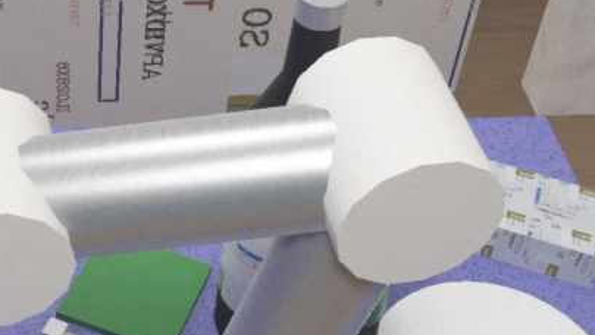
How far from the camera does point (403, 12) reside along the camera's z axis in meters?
1.294

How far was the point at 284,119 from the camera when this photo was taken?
16.11 inches

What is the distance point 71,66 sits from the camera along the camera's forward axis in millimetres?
1265

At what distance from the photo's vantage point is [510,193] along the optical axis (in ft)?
3.258

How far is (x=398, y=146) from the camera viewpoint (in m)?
0.388

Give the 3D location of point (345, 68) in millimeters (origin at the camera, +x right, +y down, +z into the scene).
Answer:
(16, -34, 416)

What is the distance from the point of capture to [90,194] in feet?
1.316

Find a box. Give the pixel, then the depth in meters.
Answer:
[550,227], 0.971 meters

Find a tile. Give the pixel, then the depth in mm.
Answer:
[137,297], 903 mm

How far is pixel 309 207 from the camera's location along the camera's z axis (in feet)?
1.330

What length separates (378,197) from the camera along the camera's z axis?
0.386 meters
